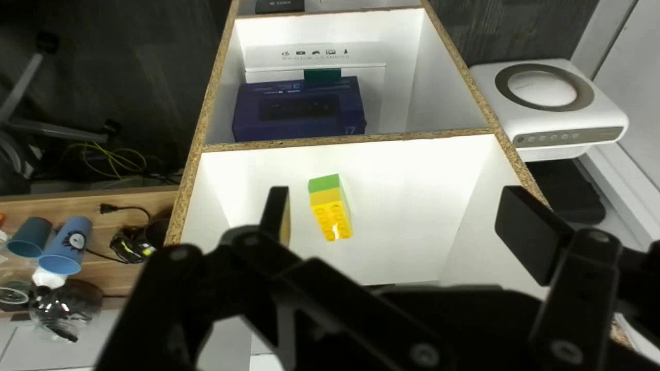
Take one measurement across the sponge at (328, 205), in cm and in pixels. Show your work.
True size ≈ 6.6 cm
Edge pixels: (322, 177), (336, 239)
Apparent size = √((336 - 322)² + (239 - 177)²) = 64 px
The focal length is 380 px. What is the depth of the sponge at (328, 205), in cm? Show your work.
Depth = focal length · true size / apparent size = 380 · 6.6 / 64 = 39.2 cm
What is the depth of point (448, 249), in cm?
50.2
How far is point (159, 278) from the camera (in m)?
0.093
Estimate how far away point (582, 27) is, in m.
1.622
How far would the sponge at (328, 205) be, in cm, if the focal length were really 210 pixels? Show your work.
Depth = focal length · true size / apparent size = 210 · 6.6 / 64 = 21.7 cm
